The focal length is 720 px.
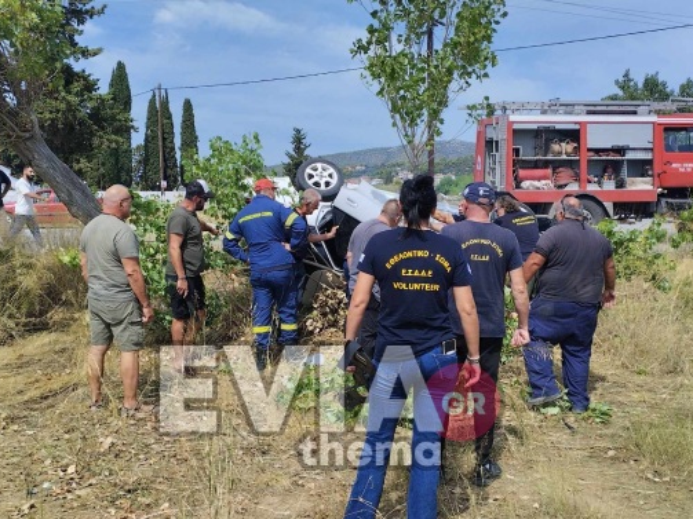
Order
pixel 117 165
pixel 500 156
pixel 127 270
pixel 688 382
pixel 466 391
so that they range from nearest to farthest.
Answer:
1. pixel 466 391
2. pixel 127 270
3. pixel 688 382
4. pixel 500 156
5. pixel 117 165

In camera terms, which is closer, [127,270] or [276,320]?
[127,270]

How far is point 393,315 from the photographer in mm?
3498

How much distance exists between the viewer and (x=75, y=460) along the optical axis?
177 inches

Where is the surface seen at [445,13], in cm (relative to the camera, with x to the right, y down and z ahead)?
(103, -255, 749)

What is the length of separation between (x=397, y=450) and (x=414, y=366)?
143 centimetres

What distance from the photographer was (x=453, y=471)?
449 centimetres

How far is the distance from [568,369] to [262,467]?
8.08 ft

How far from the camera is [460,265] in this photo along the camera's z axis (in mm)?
3469

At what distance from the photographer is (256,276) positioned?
620cm

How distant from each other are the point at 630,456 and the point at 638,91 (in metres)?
40.3

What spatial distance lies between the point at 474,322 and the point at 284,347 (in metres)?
3.20

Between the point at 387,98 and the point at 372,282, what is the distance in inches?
178

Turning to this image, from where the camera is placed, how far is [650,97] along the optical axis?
4015cm

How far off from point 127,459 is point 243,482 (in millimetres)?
871

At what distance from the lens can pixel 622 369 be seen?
670 centimetres

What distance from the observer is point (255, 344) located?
20.9 feet

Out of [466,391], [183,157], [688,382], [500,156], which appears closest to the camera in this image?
[466,391]

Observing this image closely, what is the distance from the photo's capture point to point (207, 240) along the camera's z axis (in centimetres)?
730

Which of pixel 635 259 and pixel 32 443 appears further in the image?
pixel 635 259

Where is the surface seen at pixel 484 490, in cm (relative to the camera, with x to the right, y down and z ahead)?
(81, 136, 427)

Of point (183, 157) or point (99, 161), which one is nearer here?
point (183, 157)

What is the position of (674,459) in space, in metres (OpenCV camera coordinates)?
(2.01, 1.23, 4.47)
